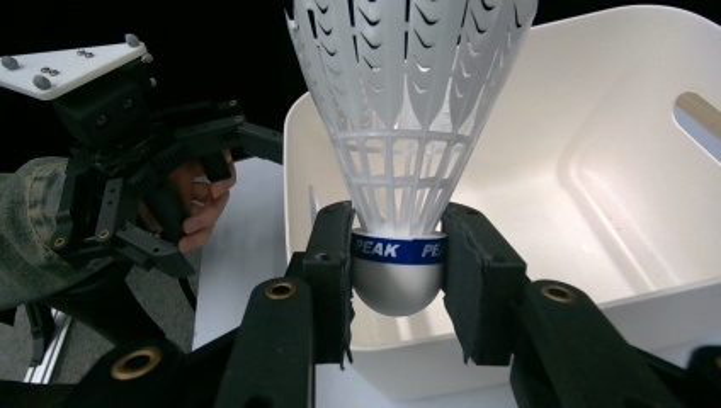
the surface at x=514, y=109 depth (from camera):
11.8 in
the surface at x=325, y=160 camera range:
10.9 in
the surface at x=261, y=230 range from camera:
14.7 in
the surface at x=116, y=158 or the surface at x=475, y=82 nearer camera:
The surface at x=475, y=82
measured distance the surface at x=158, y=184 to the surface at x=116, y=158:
1.5 in
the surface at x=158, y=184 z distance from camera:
10.3 in
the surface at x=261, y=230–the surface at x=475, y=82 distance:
13.1 in
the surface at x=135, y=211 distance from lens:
8.7 in
